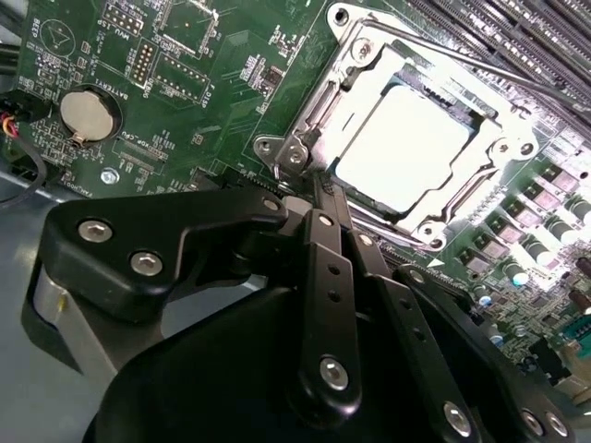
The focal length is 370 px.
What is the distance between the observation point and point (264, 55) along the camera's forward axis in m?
0.14

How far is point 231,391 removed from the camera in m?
0.06

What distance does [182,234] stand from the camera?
0.09m

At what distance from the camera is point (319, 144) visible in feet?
0.48

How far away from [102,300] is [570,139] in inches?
7.06

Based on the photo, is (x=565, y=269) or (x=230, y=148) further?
(x=565, y=269)

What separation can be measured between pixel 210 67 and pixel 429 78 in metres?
0.08

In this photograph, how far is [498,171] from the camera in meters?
0.15

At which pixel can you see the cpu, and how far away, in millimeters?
(406, 152), 146 millimeters

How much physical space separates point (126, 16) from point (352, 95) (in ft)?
0.28

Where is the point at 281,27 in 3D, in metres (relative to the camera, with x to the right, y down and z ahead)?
(-0.005, -0.069, 0.131)

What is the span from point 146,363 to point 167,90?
114 millimetres

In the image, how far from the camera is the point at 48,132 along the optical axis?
0.15 metres

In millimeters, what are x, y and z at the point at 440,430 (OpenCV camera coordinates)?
(25, 36, 61)

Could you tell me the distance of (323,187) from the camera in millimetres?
147

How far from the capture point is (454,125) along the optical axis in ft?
0.46

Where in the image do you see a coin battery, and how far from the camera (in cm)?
(87,113), 14.1 cm

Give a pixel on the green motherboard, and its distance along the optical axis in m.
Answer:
(211, 84), 0.142 m

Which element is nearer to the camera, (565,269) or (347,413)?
(347,413)

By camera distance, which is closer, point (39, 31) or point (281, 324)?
point (281, 324)
